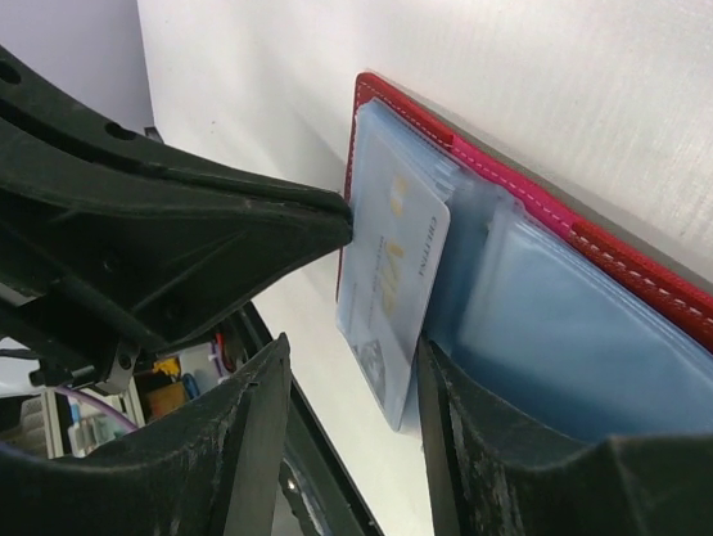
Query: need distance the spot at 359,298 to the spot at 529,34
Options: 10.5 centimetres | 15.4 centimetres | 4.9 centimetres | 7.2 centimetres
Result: 10.5 centimetres
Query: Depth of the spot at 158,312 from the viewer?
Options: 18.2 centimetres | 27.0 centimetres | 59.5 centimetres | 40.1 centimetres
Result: 18.2 centimetres
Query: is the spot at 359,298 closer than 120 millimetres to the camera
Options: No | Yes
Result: No
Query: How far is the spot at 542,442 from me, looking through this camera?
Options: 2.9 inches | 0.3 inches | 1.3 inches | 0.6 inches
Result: 2.9 inches
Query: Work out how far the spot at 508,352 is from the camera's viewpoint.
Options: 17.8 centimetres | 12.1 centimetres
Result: 12.1 centimetres
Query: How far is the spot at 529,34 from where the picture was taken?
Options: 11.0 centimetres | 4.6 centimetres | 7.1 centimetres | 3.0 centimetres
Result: 11.0 centimetres
